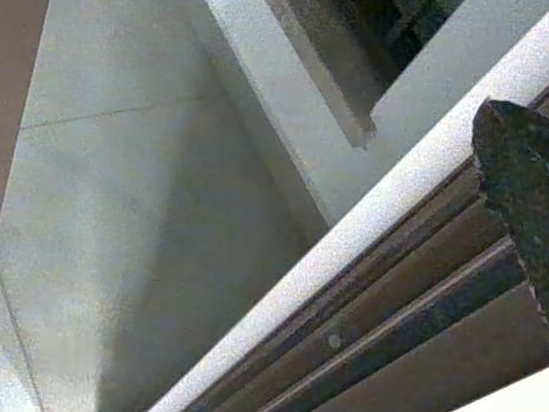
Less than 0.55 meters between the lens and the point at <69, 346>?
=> No.
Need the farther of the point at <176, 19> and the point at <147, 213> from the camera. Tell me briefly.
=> The point at <176, 19> lies farther out.
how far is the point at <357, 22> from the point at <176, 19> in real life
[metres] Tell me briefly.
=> ~0.41 meters
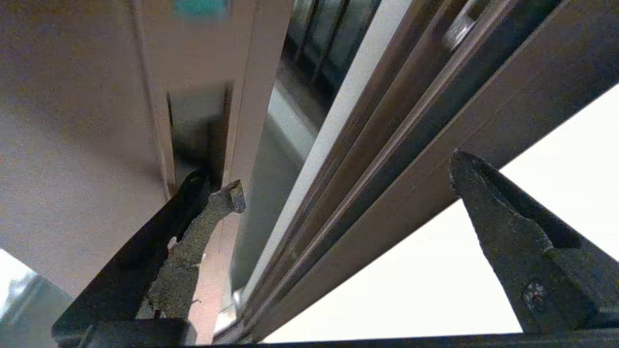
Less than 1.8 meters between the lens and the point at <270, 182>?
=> Yes.
